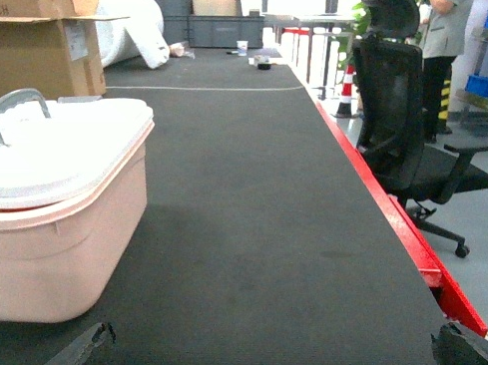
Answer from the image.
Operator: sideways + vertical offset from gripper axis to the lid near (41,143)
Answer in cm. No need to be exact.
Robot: Move 22 centimeters to the left and 5 centimeters down.
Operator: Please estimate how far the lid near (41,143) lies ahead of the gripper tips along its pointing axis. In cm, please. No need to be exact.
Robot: The lid near (41,143): 34 centimeters.
